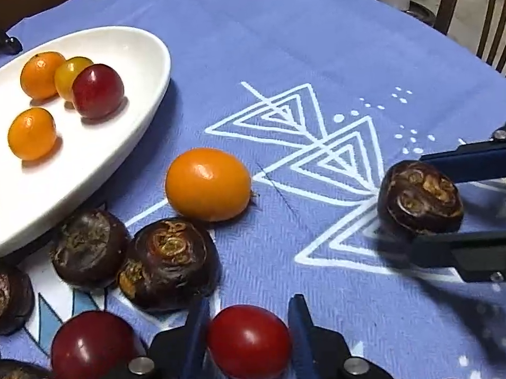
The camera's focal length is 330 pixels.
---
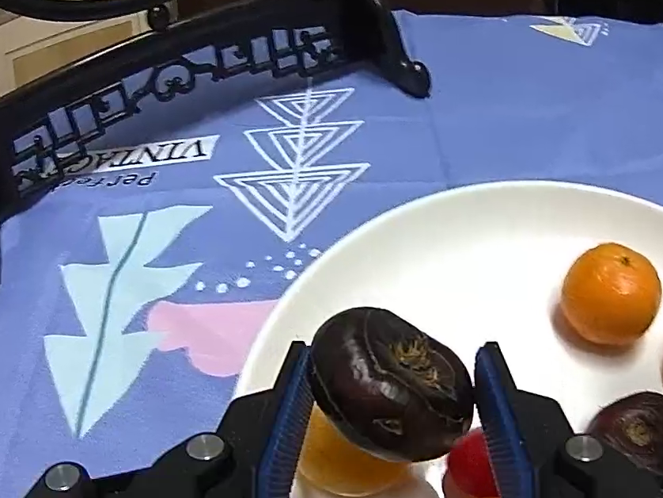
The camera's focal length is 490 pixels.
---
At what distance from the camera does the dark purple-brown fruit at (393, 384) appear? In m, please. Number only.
0.102
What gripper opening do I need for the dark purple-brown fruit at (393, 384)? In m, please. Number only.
0.042
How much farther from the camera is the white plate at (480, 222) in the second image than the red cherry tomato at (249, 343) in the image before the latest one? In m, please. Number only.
0.137
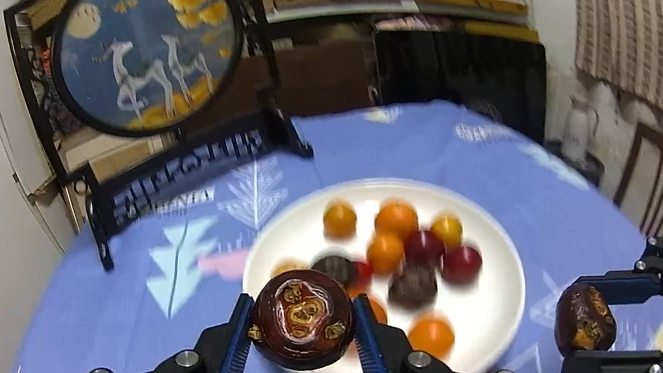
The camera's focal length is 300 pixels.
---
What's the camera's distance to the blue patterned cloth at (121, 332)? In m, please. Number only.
0.268
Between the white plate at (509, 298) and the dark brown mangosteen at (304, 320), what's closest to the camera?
dark brown mangosteen
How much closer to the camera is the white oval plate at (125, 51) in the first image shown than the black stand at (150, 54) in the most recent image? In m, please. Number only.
0.106
